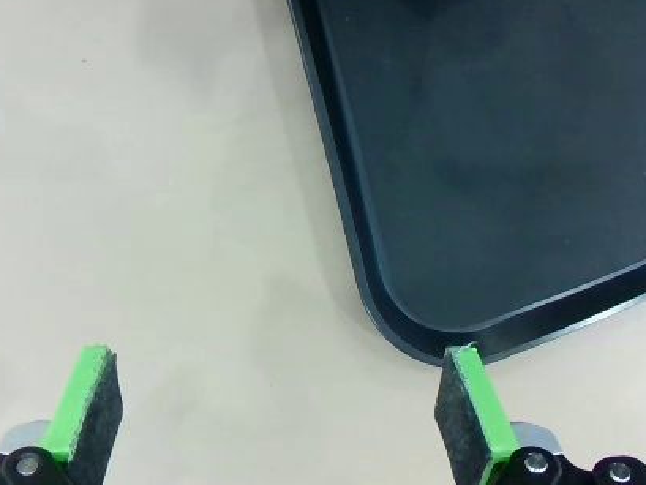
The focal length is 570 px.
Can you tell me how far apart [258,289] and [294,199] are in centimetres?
4.4

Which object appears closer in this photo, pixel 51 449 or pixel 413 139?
pixel 51 449

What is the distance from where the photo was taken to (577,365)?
0.301 metres

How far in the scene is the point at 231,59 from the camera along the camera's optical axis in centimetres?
23.5

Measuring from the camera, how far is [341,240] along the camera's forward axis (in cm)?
26.0

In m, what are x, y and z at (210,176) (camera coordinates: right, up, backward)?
(-0.049, 0.029, -0.244)

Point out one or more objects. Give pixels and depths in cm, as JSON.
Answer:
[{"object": "tray", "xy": [536, 116], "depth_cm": 26.1}]

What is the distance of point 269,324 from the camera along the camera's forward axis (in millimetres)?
263

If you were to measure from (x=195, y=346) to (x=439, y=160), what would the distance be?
0.467 ft

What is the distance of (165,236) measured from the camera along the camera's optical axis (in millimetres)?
246

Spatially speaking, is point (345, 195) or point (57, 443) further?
point (345, 195)

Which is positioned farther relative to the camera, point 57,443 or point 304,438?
point 304,438

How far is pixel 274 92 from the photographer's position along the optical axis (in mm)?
241

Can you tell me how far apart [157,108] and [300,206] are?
3.02 inches

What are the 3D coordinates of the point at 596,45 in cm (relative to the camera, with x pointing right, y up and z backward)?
(14.3, 10.0, -26.0)

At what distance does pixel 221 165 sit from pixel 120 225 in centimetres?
5.2

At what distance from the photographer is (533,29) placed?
0.252 meters

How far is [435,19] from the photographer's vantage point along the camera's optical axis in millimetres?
243
